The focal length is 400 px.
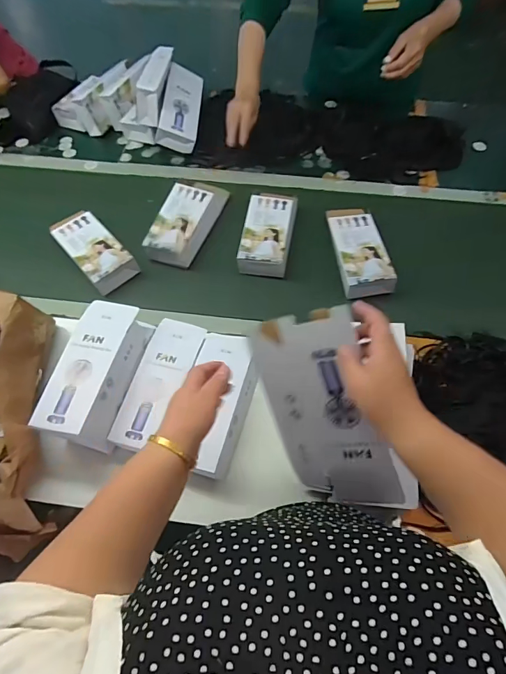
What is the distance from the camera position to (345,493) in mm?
578

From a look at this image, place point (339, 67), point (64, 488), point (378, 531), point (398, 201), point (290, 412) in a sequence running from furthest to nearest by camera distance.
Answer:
point (339, 67) → point (398, 201) → point (64, 488) → point (290, 412) → point (378, 531)

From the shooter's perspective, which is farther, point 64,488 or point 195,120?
point 195,120

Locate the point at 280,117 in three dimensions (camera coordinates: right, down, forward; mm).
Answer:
(77, -611, 1099)

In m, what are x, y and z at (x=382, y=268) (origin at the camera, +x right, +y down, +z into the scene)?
(0.256, -0.136, 0.782)

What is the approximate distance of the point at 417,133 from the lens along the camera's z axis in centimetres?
100.5

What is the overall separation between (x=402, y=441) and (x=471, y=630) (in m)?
0.18

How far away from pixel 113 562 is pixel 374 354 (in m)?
0.33

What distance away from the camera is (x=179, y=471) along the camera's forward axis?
426 mm

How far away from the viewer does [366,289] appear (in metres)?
0.79

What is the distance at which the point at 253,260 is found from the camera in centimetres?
81.3

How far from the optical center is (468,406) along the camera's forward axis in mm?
656

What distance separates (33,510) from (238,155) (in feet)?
2.94

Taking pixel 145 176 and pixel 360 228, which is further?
pixel 145 176

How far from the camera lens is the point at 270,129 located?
1.07 m

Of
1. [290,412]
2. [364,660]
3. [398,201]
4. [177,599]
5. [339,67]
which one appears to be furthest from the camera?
[339,67]

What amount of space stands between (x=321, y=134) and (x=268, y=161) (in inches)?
6.54

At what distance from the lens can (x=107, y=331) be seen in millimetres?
695

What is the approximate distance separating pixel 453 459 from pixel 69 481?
2.059 ft

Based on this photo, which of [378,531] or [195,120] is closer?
[378,531]

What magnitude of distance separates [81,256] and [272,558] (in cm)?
73.0

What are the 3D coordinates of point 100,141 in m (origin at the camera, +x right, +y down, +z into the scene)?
(-0.408, -0.522, 1.056)

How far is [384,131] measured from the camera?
3.293 feet
